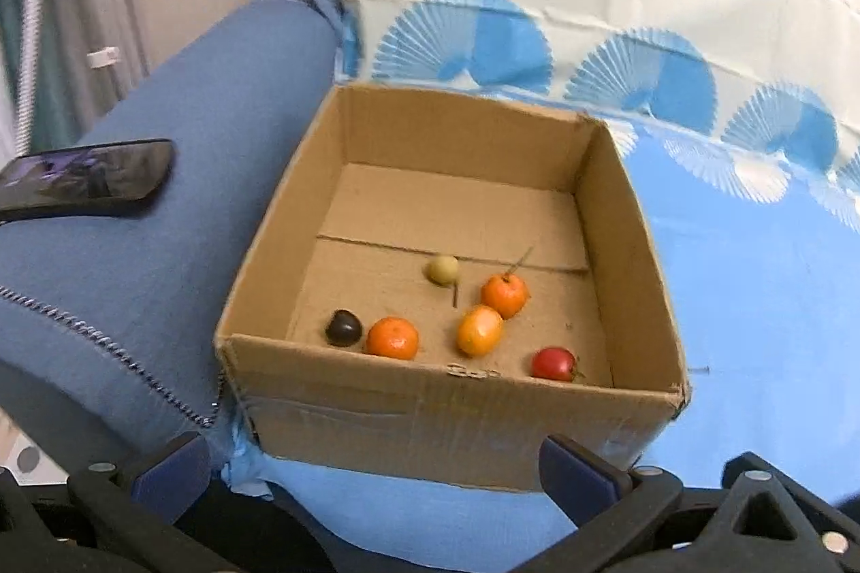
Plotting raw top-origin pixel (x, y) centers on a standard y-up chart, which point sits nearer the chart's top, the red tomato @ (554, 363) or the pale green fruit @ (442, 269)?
The red tomato.
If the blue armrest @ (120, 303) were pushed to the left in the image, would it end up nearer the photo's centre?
No.
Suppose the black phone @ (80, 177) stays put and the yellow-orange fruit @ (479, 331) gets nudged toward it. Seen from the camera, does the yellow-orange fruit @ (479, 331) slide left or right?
Left.
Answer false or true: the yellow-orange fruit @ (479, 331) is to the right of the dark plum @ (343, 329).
True.
